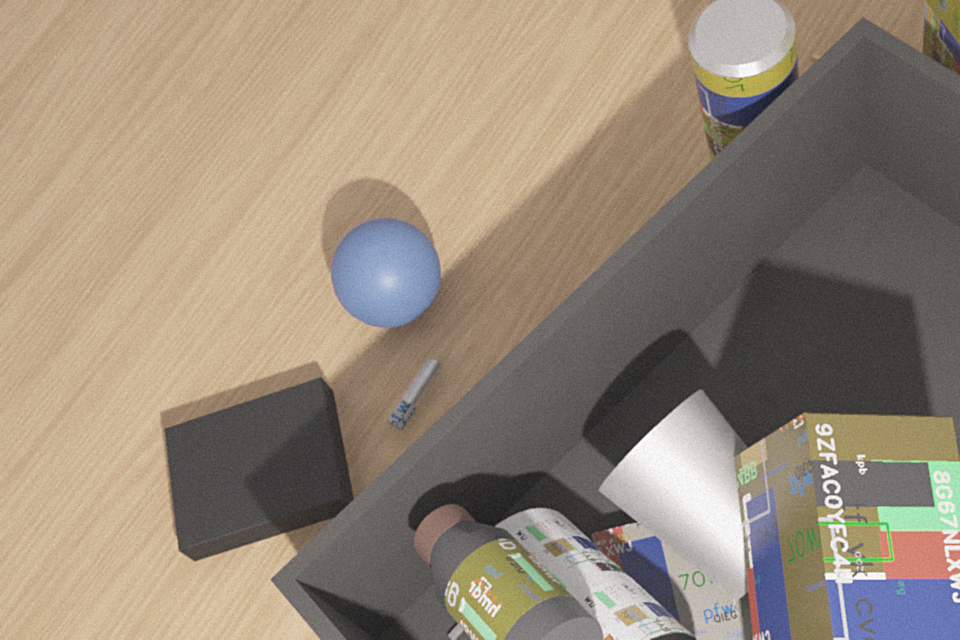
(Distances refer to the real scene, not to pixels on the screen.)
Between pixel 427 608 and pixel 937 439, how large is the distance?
28.6cm

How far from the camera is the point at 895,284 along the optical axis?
735 millimetres

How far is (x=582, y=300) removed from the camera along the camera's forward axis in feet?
2.119

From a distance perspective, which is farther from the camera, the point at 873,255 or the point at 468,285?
the point at 468,285

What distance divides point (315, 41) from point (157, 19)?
131 millimetres

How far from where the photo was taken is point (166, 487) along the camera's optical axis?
79.7 centimetres

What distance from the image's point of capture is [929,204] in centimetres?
74.9

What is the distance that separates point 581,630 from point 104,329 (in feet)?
1.390

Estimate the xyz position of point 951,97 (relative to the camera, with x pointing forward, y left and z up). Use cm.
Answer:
(65.1, -22.7, 10.7)

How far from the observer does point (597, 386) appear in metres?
0.713

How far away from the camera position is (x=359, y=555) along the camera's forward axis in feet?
2.126

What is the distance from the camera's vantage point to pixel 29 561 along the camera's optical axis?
2.619 ft

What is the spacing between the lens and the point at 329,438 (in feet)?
2.489

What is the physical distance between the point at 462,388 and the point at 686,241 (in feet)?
0.558

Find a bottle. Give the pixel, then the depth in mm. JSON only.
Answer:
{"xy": [497, 583], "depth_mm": 581}

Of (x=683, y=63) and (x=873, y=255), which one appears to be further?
(x=683, y=63)

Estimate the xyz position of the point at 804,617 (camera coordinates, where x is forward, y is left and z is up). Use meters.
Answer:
(0.554, -0.133, -0.122)

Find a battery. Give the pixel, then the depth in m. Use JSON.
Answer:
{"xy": [415, 394], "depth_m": 0.772}

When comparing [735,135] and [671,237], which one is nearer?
[671,237]
